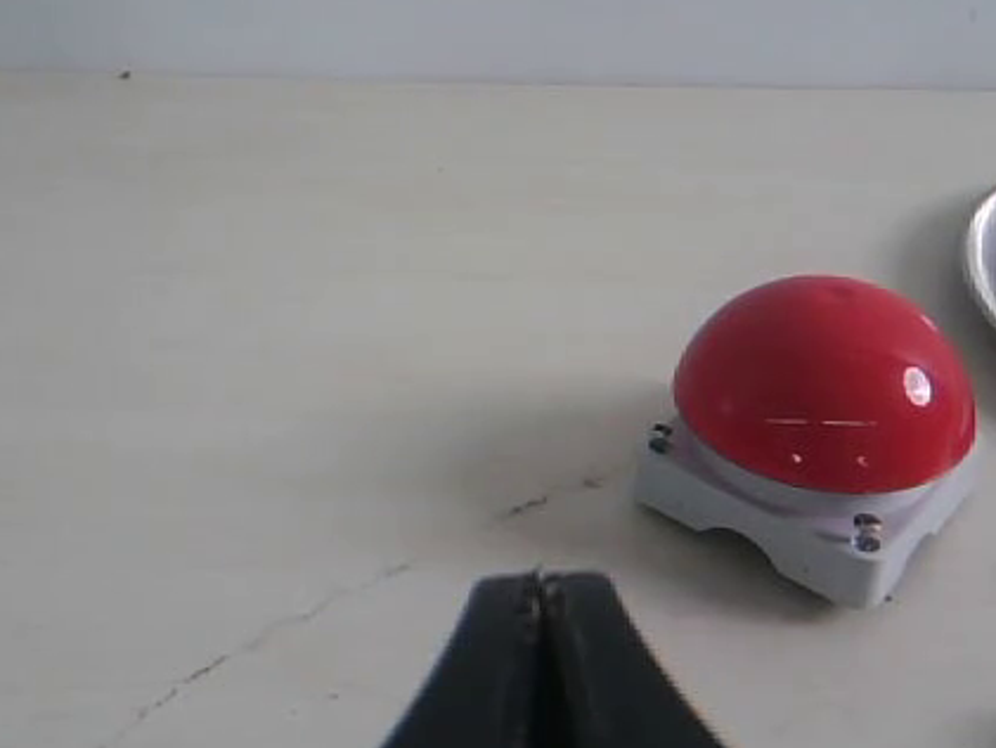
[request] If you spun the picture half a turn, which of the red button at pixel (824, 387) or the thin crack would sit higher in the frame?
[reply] the thin crack
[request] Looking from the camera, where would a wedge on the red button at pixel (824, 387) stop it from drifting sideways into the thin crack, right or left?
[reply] left
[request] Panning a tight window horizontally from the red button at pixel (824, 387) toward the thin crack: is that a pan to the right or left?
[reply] left
